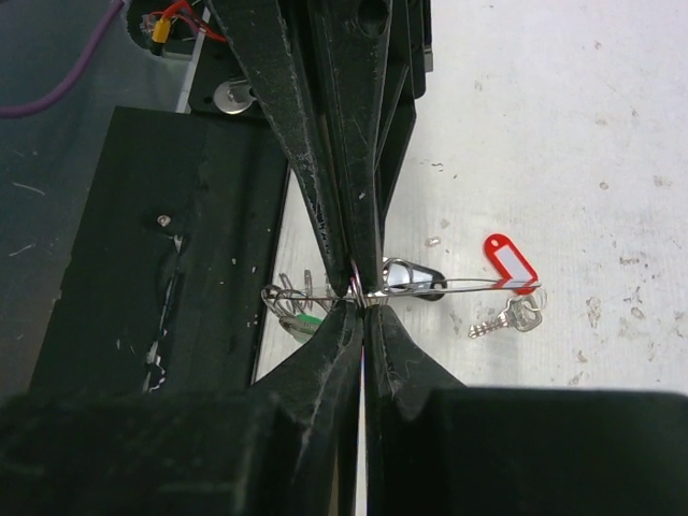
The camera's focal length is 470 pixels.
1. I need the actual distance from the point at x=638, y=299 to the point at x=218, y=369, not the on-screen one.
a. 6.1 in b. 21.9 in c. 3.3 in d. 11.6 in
d.
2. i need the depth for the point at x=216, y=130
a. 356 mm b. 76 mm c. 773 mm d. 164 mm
a.
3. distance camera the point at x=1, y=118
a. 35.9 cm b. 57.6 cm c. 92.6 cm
a.
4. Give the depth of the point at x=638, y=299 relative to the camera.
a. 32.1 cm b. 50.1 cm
a.
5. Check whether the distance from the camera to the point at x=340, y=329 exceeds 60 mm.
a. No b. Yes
b.
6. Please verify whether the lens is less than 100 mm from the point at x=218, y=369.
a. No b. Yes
a.
